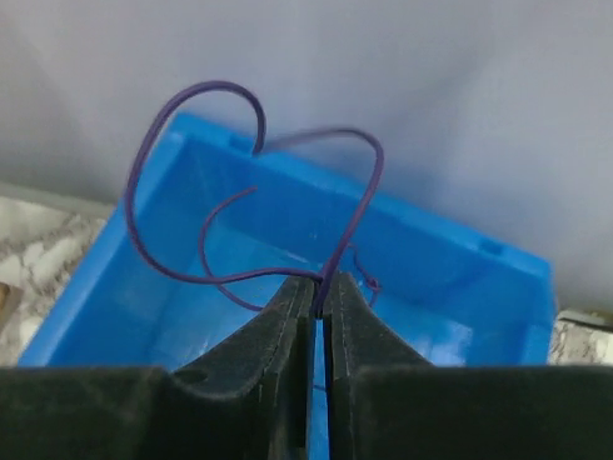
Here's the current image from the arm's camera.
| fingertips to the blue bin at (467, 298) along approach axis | 7.3 cm |
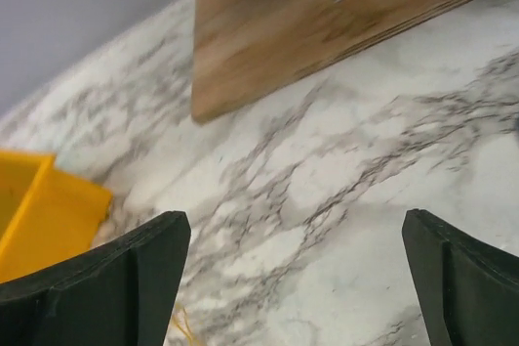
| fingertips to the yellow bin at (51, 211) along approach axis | 11.5 cm |
